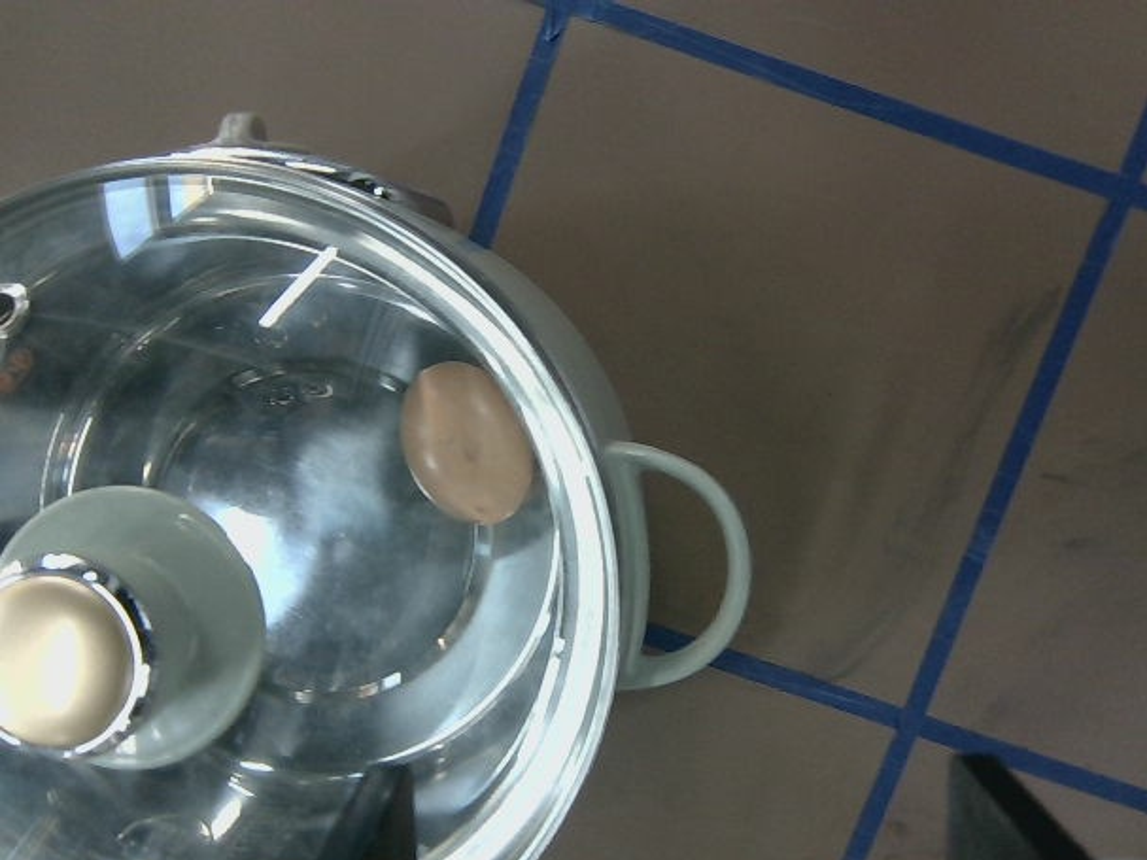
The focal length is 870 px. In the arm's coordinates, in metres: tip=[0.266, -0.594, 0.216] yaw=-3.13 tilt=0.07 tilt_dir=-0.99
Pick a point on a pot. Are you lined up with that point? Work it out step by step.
Pot: at (233, 310)
Spot straight below the gripper: (658, 571)
Gap right in the image ≈ -0.140 m
Gap up in the image ≈ 0.105 m
Image right, in the arm's axes = (cos(yaw), sin(yaw)) = (cos(-3.13), sin(-3.13)) = (-1.000, -0.012)
Image up, in the arm's axes = (-sin(yaw), cos(yaw)) = (0.012, -1.000)
Move = gap right × image right + gap up × image up = -0.140 × (-1.000, -0.012) + 0.105 × (0.012, -1.000) = (0.141, -0.103) m
Goal = tip + move = (0.266, -0.594) + (0.141, -0.103) = (0.407, -0.697) m
Length of the move = √(0.141² + (-0.103)²) = 0.175 m
Lined up (within 0.02 m)? 0.175 ≥ 0.02, so no
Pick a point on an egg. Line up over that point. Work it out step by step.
Egg: at (467, 452)
Spot straight below the gripper: (658, 571)
Gap right in the image ≈ -0.064 m
Gap up in the image ≈ 0.056 m
Image right, in the arm's axes = (cos(yaw), sin(yaw)) = (cos(-3.13), sin(-3.13)) = (-1.000, -0.012)
Image up, in the arm's axes = (-sin(yaw), cos(yaw)) = (0.012, -1.000)
Move = gap right × image right + gap up × image up = -0.064 × (-1.000, -0.012) + 0.056 × (0.012, -1.000) = (0.065, -0.055) m
Goal = tip + move = (0.266, -0.594) + (0.065, -0.055) = (0.331, -0.649) m
Length of the move = √(0.065² + (-0.055)²) = 0.085 m
Already lined up (within 0.02 m)? 0.085 ≥ 0.02, so no
